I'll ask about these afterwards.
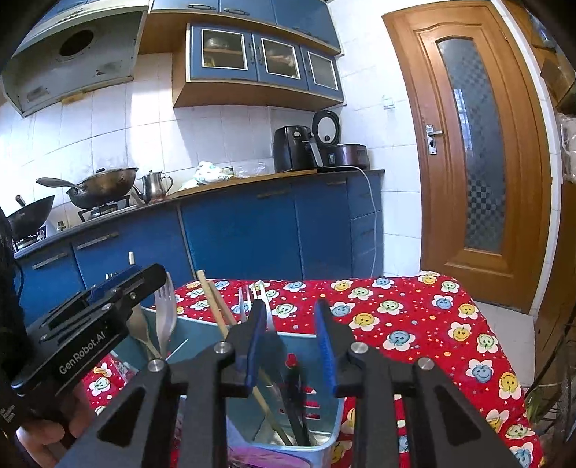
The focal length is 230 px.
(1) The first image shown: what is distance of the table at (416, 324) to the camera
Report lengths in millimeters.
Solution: It's about 240 millimetres away.
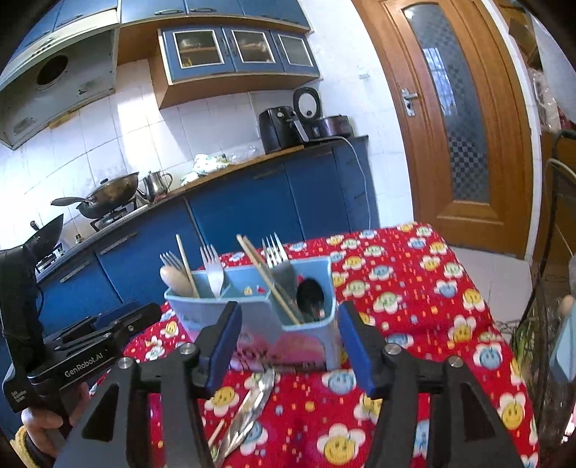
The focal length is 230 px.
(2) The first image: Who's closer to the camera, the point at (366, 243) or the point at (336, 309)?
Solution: The point at (336, 309) is closer.
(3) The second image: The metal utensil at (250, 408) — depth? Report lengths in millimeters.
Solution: Roughly 170 millimetres.
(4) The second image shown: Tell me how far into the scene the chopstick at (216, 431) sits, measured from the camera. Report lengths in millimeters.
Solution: 149 millimetres.
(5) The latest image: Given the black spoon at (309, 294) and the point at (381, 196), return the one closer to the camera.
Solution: The black spoon at (309, 294) is closer.
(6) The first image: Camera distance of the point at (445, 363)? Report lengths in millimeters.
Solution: The camera is 163 millimetres from the point at (445, 363).
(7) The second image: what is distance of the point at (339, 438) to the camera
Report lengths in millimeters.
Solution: I'd estimate 125 millimetres.
